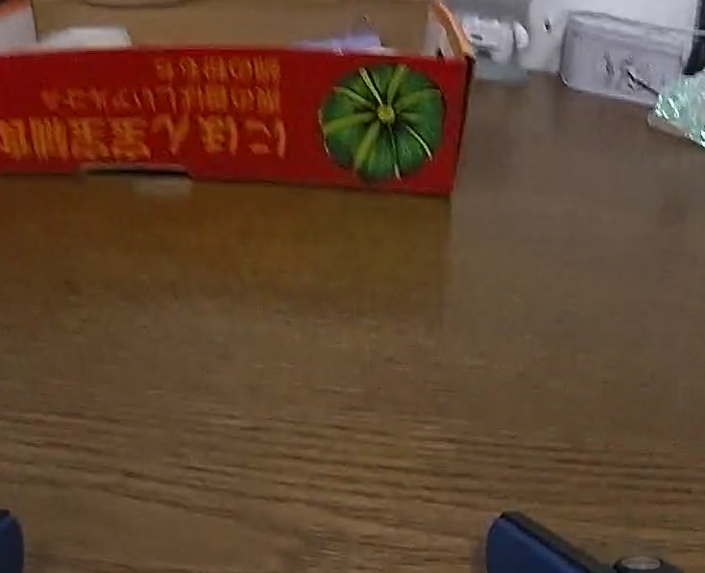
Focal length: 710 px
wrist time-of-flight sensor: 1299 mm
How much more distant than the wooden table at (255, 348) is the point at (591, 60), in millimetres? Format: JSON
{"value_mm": 349}
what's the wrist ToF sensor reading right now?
The wrist ToF sensor reads 1299 mm.
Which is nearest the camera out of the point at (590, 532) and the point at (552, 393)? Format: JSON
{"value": "point at (590, 532)"}
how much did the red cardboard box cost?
can't tell from the photo
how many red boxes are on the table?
just one
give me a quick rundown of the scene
A wood-grain tabletop fills most of the view, with a red cardboard box near the back that has upside-down Japanese text on it. Some whitish items and something shiny and pale green sit at the upper right. Dark blue gripper parts show at the bottom edge.
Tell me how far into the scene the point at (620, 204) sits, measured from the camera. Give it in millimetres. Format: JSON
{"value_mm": 373}
